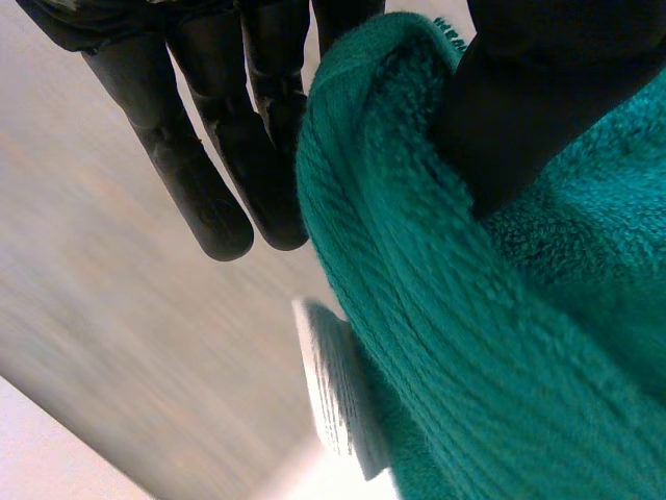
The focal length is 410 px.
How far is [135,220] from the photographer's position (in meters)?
0.552

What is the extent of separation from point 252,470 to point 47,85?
59.7cm

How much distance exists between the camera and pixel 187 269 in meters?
0.566

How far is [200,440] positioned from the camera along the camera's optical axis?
0.581 m

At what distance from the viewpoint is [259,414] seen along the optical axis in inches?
23.32

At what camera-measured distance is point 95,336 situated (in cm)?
55.1

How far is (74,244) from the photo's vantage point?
0.542 meters

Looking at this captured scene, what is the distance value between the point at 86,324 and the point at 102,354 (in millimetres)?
46

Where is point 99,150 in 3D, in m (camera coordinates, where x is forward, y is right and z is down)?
(0.541, -0.313, -0.137)

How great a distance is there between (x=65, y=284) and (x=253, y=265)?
0.250m

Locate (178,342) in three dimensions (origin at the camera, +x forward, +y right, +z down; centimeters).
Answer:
(57.0, -21.8, 12.4)

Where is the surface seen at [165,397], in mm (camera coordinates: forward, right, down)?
(570, -236, 202)

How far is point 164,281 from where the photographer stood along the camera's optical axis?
1.845ft

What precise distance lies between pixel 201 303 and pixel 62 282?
0.182m

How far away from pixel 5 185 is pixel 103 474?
394 millimetres

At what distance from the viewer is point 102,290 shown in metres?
0.550

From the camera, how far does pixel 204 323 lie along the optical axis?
1.883 ft

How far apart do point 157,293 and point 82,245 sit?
4.56 inches
